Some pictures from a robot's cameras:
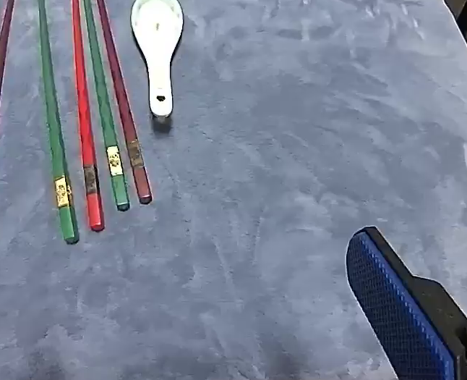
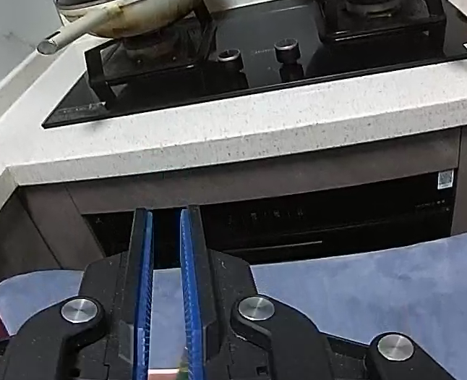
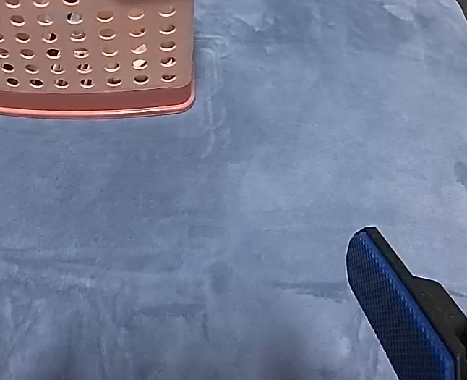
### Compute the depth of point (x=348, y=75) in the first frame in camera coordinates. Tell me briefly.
31.6 cm, roughly.

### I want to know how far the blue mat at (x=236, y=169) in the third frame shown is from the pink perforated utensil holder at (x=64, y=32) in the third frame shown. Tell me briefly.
Looks like 14.3 cm.

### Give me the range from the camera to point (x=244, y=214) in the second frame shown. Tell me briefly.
About 67.1 cm from the camera.

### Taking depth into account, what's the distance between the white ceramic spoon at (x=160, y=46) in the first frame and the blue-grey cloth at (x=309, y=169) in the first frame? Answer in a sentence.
I'd say 13.2 cm.

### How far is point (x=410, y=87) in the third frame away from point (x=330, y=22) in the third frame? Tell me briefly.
Roughly 10.2 cm in a straight line.

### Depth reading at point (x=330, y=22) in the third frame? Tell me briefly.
40.1 cm, roughly.

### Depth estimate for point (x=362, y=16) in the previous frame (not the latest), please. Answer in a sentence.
Its depth is about 72.5 cm.

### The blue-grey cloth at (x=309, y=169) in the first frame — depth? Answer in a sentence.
It's roughly 27.4 cm from the lens.

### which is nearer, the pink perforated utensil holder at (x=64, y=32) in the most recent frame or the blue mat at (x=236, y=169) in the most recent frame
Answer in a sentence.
The pink perforated utensil holder is closer to the camera.

